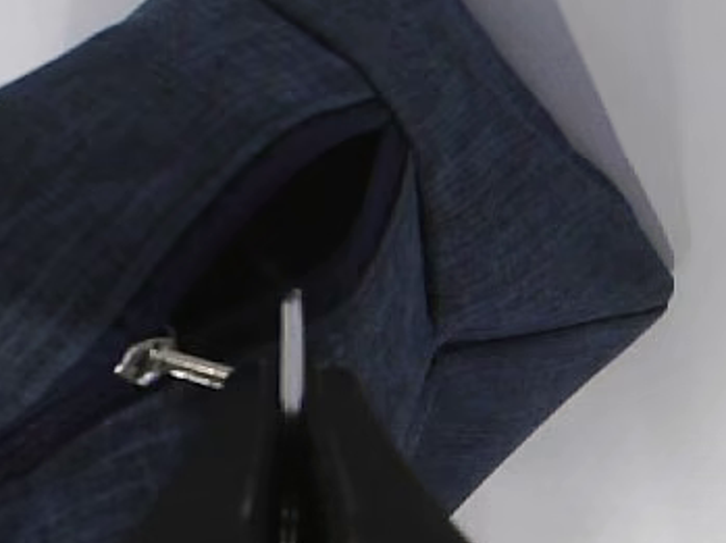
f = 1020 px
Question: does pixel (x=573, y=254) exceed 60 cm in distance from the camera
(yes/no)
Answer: no

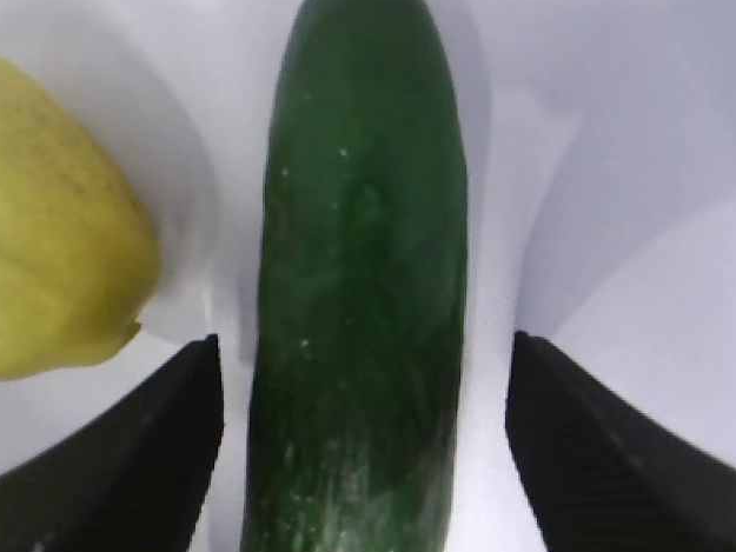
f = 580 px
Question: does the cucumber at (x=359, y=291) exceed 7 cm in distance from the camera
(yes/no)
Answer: yes

